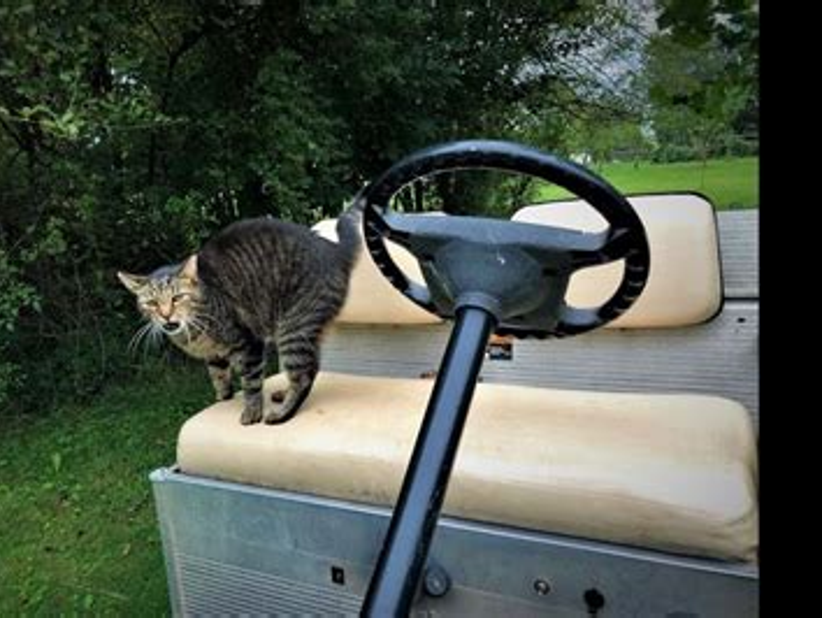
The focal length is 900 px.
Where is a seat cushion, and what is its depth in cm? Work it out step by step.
Position in the image: (514, 461)
Endpoints: (184, 428), (751, 479)
Apparent span = √((751 - 184)² + (479 - 428)²) = 569 px
Real span ≈ 82.2 cm
Depth = focal length × real span / apparent span = 900 × 82.2 / 569 = 130.0 cm
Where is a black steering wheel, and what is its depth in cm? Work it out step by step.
Position in the image: (505, 245)
Endpoints: (363, 214), (646, 275)
Apparent span = √((646 - 363)² + (275 - 214)²) = 289 px
Real span ≈ 31.1 cm
Depth = focal length × real span / apparent span = 900 × 31.1 / 289 = 96.9 cm
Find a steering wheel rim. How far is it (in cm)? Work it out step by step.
Position in the image: (532, 166)
Endpoints: (365, 187), (649, 259)
Apparent span = √((649 - 365)² + (259 - 187)²) = 293 px
Real span ≈ 31.8 cm
Depth = focal length × real span / apparent span = 900 × 31.8 / 293 = 97.7 cm
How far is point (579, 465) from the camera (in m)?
1.235
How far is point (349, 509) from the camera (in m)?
1.342
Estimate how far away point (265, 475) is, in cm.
143.9
